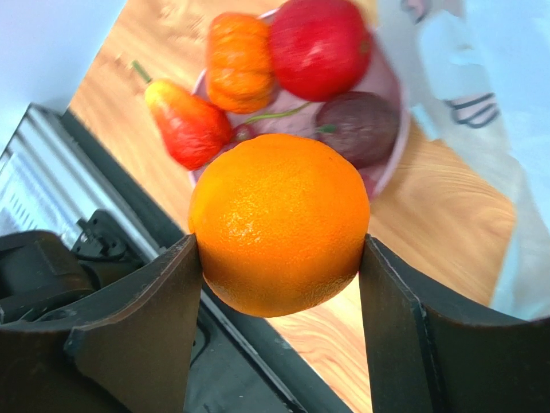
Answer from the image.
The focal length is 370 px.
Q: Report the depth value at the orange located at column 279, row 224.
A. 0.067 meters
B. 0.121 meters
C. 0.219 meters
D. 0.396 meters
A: B
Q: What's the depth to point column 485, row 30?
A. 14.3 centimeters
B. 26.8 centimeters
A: B
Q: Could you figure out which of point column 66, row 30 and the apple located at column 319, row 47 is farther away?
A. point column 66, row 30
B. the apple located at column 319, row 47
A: A
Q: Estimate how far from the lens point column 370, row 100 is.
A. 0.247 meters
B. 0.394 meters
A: A
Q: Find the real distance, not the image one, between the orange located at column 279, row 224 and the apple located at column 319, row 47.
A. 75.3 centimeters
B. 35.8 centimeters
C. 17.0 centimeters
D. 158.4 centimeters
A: C
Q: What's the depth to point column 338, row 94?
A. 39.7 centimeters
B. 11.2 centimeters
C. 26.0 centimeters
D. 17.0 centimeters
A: C
